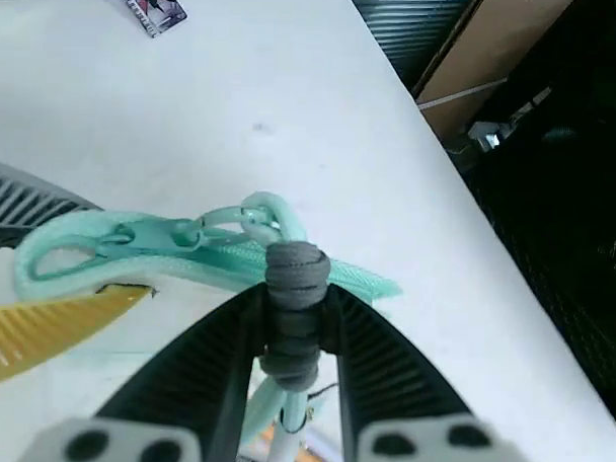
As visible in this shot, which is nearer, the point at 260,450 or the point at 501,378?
the point at 260,450

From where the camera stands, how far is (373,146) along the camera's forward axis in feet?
1.591

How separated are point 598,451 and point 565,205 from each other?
0.282 meters

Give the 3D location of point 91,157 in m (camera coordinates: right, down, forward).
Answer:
(-0.168, -0.057, 0.360)

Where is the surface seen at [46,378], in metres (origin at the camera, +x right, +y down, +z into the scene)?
(-0.164, 0.092, 0.290)

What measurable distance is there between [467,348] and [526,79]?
124.5 centimetres

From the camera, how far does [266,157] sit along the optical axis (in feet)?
1.397

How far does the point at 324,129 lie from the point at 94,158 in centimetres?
21.8

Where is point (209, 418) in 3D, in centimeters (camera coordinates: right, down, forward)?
(-1.8, 3.4, 8.4)

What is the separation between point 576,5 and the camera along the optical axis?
1.148m

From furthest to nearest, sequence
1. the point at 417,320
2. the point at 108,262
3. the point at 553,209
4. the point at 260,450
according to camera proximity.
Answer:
the point at 553,209 → the point at 417,320 → the point at 260,450 → the point at 108,262

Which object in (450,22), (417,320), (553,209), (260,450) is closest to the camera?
(260,450)

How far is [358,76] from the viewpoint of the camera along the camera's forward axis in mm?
519

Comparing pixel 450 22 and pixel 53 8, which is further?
pixel 450 22

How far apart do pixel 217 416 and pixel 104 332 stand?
26.2cm

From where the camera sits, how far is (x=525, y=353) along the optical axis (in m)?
0.448

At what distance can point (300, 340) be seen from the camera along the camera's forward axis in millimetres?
119

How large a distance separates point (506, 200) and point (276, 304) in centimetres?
61.6

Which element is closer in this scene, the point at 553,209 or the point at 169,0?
the point at 169,0

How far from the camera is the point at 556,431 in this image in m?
0.423

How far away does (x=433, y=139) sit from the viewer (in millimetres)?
525

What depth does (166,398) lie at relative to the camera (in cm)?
8.8

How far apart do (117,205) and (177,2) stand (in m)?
0.223
